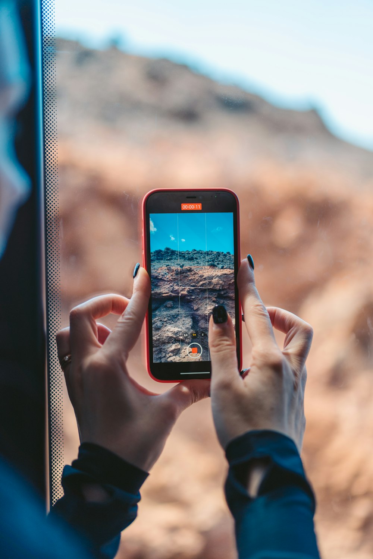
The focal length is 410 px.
The red phone case lies at roughly 31.5 centimetres from the camera.
Based on the photo, the length of the red phone case is estimated at 14.9 centimetres.
The red phone case is approximately 7.4 centimetres in width.
The span of the smartphone along its longest direction is 15.0 centimetres.
The true width of the smartphone is 6.9 centimetres.
